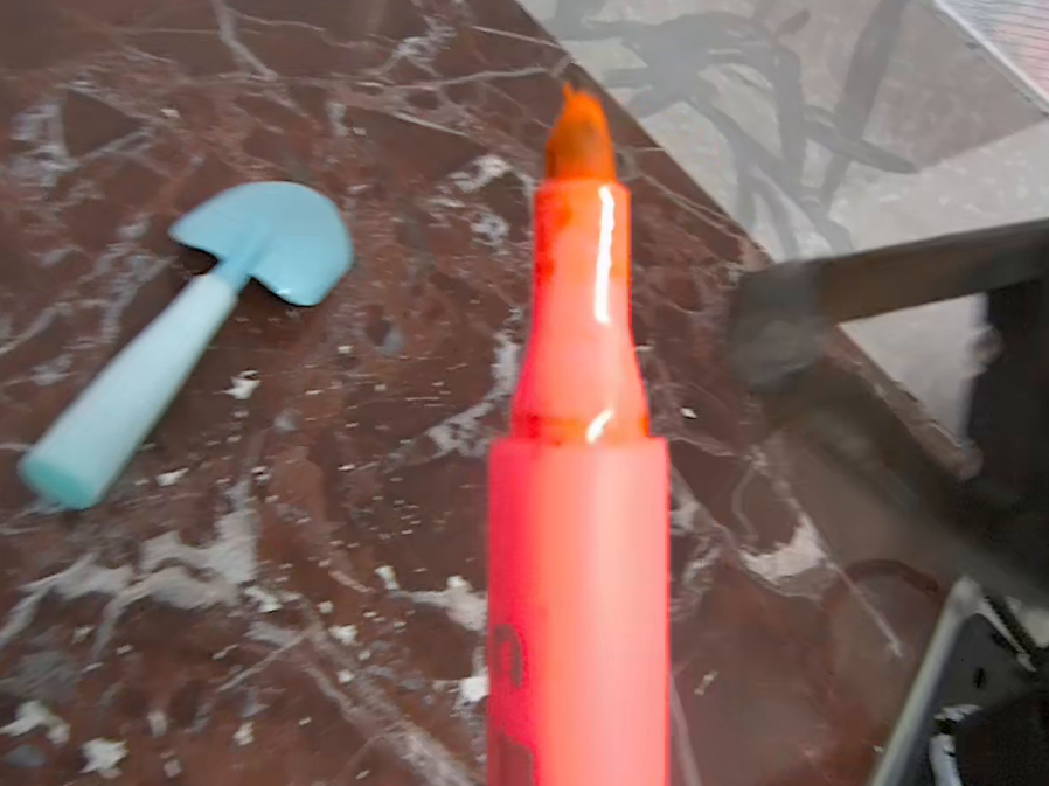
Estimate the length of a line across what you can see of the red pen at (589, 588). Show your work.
Actual size ~ 1.4 cm
Opposite edges: (489, 588), (667, 589)
Size in pixels = sqrt((667 - 489)**2 + (589 - 588)**2) = 178 px
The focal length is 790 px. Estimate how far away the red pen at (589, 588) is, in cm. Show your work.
Distance = focal length * actual size / size in pixels = 790 * 1.4 / 178 = 6.2 cm
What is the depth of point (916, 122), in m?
0.59
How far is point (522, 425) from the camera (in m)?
0.06
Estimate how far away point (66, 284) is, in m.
0.33
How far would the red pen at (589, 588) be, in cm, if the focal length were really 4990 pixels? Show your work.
Distance = focal length * actual size / size in pixels = 4990 * 1.4 / 178 = 39.2 cm
